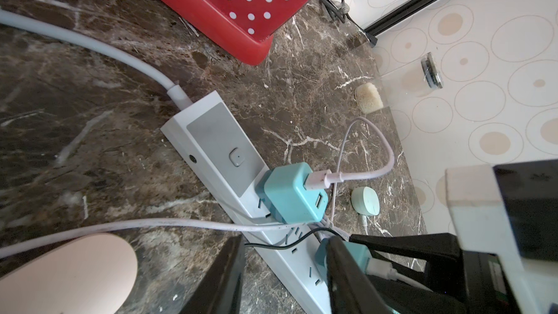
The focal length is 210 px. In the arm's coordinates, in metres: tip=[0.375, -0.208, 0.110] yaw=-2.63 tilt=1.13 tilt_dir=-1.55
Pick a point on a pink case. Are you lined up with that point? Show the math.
Pink case: pixel (62, 274)
Spot straight below the gripper: (191, 243)
Offset right in the image ≈ -0.069 m
Offset up in the image ≈ -0.011 m
Image right, in the arm's axes = (cos(yaw), sin(yaw)) = (cos(-2.63), sin(-2.63)) = (-0.872, -0.490)
Image up, in the arm's axes = (-sin(yaw), cos(yaw)) = (0.490, -0.872)
Move = offset right × image right + offset up × image up = -0.069 × (-0.872, -0.490) + (-0.011) × (0.490, -0.872) = (0.055, 0.043) m
Goal = tip + move = (0.375, -0.208) + (0.055, 0.043) = (0.430, -0.165) m
Distance to move = √(0.055² + 0.043²) = 0.070 m
Lined up (within 0.02 m)? 0.070 ≥ 0.02, so no
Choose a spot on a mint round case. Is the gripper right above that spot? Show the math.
Mint round case: pixel (363, 203)
Spot straight below the gripper: (191, 243)
Offset right in the image ≈ 0.254 m
Offset up in the image ≈ 0.046 m
Image right, in the arm's axes = (cos(yaw), sin(yaw)) = (cos(-2.63), sin(-2.63)) = (-0.872, -0.490)
Image up, in the arm's axes = (-sin(yaw), cos(yaw)) = (0.490, -0.872)
Move = offset right × image right + offset up × image up = 0.254 × (-0.872, -0.490) + 0.046 × (0.490, -0.872) = (-0.199, -0.165) m
Goal = tip + move = (0.375, -0.208) + (-0.199, -0.165) = (0.176, -0.373) m
Distance to move = √((-0.199)² + (-0.165)²) = 0.259 m
Lined up (within 0.02 m)? 0.259 ≥ 0.02, so no
